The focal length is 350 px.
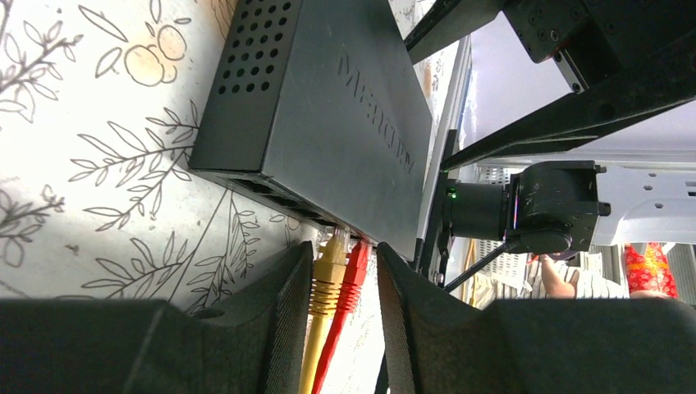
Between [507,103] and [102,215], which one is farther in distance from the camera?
[507,103]

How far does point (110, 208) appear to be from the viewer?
77 millimetres

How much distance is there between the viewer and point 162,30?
85 mm

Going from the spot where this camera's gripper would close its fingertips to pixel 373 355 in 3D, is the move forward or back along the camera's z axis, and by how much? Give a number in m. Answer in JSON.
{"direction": "forward", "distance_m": 0.095}

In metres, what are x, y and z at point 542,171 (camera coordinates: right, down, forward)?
(0.193, -0.029, 0.352)

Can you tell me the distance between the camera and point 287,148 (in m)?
0.090

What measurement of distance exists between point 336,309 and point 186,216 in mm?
71

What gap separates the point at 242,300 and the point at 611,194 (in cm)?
35.1

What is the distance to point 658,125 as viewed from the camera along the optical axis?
590mm

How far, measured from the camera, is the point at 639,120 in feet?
0.490

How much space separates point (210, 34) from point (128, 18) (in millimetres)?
24

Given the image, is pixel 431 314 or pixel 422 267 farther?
pixel 422 267

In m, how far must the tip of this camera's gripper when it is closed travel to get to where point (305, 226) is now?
0.018

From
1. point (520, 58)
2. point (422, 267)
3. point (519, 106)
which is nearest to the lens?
point (422, 267)

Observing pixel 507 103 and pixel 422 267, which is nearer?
pixel 422 267

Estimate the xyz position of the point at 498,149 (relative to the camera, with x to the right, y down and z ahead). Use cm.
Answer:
(7.3, -2.5, 17.3)

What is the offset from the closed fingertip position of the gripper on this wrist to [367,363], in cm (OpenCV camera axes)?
(1.4, 8.8, 8.2)

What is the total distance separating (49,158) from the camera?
2.60 inches

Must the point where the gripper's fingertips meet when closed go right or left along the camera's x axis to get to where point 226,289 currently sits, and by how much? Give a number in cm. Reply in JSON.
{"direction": "left", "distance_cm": 3.7}

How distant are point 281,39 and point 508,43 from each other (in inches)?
22.50

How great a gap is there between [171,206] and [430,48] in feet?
0.550

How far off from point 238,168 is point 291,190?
0.014m

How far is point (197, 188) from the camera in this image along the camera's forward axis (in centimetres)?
9.8

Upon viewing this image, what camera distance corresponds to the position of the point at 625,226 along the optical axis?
308mm

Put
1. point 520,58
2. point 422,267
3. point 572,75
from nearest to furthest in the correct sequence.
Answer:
point 572,75 → point 422,267 → point 520,58

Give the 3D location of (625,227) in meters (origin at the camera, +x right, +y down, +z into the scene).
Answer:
(0.244, 0.024, 0.309)

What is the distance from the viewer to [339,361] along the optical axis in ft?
0.630
